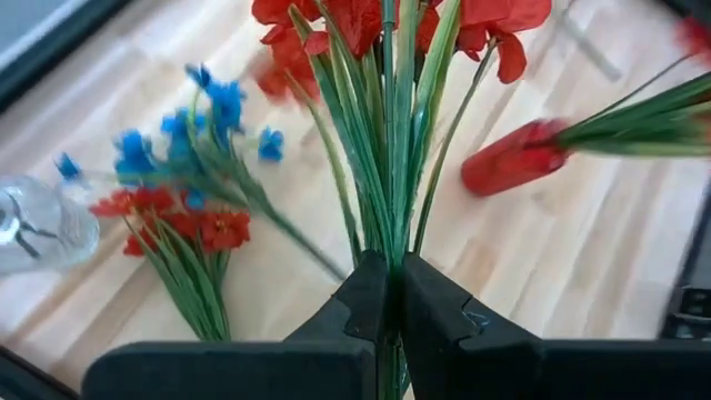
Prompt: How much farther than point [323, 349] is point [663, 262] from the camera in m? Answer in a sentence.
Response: Point [663, 262] is 0.433m farther back.

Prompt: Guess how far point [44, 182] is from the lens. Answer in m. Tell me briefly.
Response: 0.327m, roughly.

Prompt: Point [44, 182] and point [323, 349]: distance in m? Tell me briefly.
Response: Around 0.409m, point to point.

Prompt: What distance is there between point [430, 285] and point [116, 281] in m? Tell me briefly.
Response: Around 0.342m, point to point.

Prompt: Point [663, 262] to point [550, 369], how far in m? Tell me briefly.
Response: Best guess: 0.581m.

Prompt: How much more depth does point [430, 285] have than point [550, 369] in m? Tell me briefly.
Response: Looks like 0.045m.

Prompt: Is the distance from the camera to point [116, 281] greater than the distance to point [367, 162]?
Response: yes

